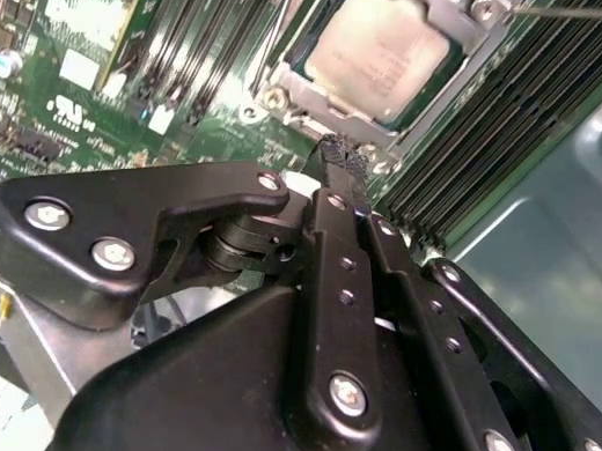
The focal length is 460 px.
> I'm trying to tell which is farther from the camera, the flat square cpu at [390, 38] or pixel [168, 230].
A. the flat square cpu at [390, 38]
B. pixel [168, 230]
A. the flat square cpu at [390, 38]
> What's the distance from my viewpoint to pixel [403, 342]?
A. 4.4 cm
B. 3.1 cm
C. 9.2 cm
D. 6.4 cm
C. 9.2 cm
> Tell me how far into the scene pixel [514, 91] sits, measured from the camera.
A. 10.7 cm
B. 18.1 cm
B. 18.1 cm
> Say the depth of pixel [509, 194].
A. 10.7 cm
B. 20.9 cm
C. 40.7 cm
B. 20.9 cm
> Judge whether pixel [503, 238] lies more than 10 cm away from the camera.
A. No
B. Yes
B. Yes
